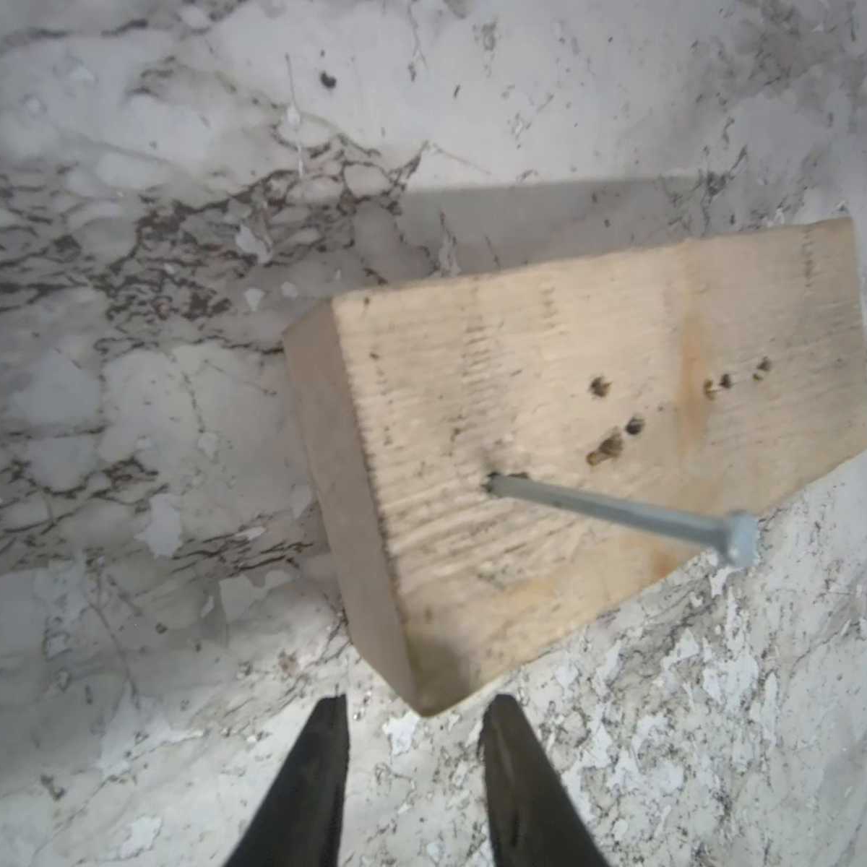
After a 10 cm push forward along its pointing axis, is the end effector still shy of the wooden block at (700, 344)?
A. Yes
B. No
B

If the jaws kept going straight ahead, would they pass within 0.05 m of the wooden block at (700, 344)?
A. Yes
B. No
B

